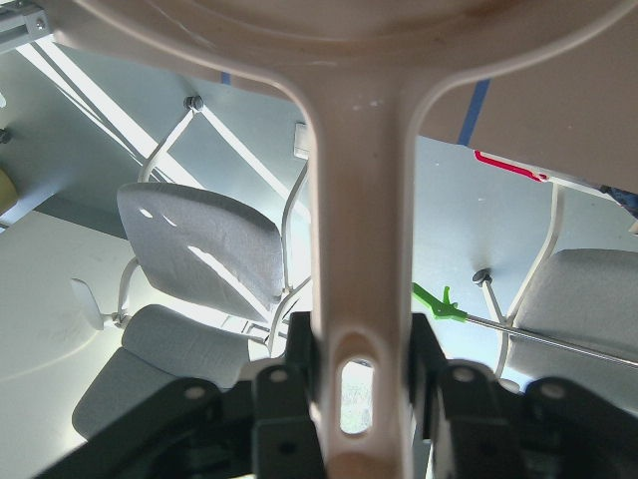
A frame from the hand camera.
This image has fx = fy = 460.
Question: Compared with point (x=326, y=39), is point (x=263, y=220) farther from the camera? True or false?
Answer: true

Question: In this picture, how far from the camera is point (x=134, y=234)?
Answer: 120.8 centimeters

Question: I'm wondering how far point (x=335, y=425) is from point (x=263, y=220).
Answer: 97.6 centimeters

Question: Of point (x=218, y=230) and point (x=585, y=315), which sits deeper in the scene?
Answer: point (x=218, y=230)

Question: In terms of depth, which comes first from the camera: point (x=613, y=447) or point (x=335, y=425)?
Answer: point (x=613, y=447)

